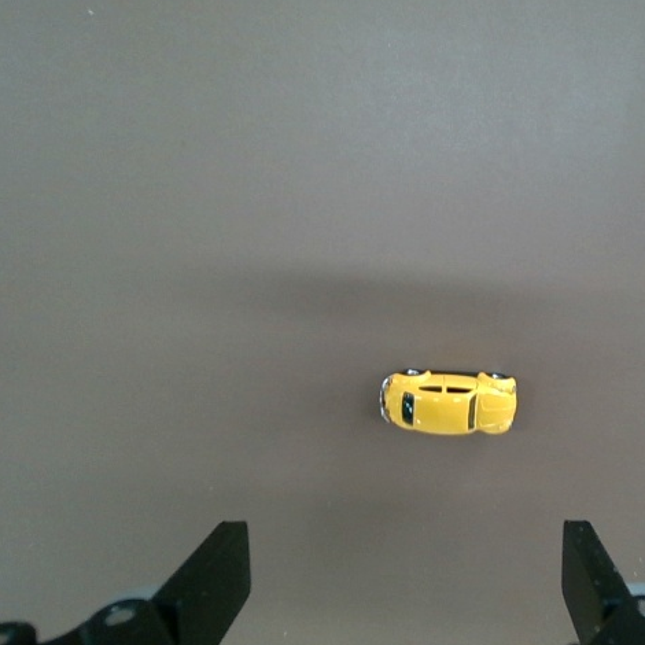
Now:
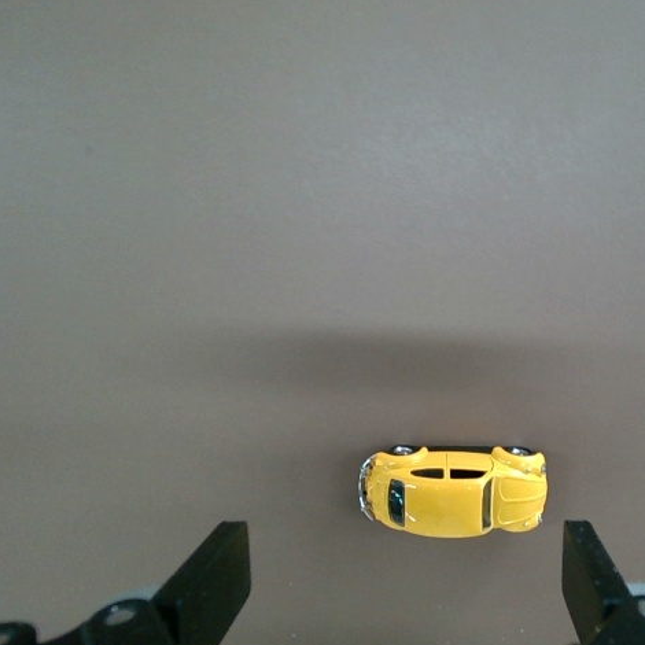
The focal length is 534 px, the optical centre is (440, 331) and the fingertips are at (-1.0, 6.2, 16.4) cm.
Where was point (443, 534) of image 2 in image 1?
[440, 432]
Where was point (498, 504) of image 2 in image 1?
[480, 412]
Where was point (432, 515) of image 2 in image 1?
[433, 418]
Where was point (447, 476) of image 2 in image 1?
[444, 391]
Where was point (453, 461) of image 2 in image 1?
[449, 381]
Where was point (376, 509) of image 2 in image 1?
[392, 414]
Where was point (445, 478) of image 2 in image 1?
[442, 392]
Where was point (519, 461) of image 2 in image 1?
[497, 383]
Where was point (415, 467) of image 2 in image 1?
[421, 384]
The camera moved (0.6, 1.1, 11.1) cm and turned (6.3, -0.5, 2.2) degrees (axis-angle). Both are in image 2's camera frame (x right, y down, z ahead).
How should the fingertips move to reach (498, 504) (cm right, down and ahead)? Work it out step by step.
Match in image 1: (480, 412)
Lens distortion: small
With the camera's turn undone = (480, 412) rotated by (-6.3, 0.5, -2.2) degrees = (490, 472)
Parallax in y = 472 - 504 = -32 px
Pixels from centre = 472 - 331 = 141 px
Depth = (focal length · move down - pixels from centre · move ahead) / parallax = (534 · 1.1 - 141 · 11.1) / (-32) = (587.4 - 1565.1) / (-32) = -977.7 / (-32) = 30.6 cm
Right of the camera = (x - centre x) · depth / focal length = (498 - 440) · 30.6 / 534 = 3.3 cm
Down from the camera = (y - centre y) · depth / focal length = (504 - 331) · 30.6 / 534 = 9.9 cm
From the fingertips = (right, down, depth) - fingertips = (3.3, 9.9, 30.6) - (-1.0, 6.2, 16.4) = (4.3, 3.7, 14.2) cm
Between the fingers? no
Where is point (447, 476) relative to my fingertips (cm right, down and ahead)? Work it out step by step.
Match in image 1: (444, 391)
Lens distortion: small
With the camera's turn undone = (444, 391) rotated by (-6.3, 0.5, -2.2) degrees = (452, 451)
Parallax in y = 451 - 476 = -25 px
Pixels from centre = 451 - 331 = 120 px
Depth = (focal length · move down - pixels from centre · move ahead) / parallax = (534 · 1.1 - 120 · 11.1) / (-25) = (587.4 - 1332) / (-25) = -744.6 / (-25) = 29.8 cm
Right of the camera = (x - centre x) · depth / focal length = (447 - 440) · 29.8 / 534 = 0.4 cm
Down from the camera = (y - centre y) · depth / focal length = (476 - 331) · 29.8 / 534 = 8.1 cm
From the fingertips = (right, down, depth) - fingertips = (0.4, 8.1, 29.8) - (-1.0, 6.2, 16.4) = (1.4, 1.9, 13.4) cm
Between the fingers? no
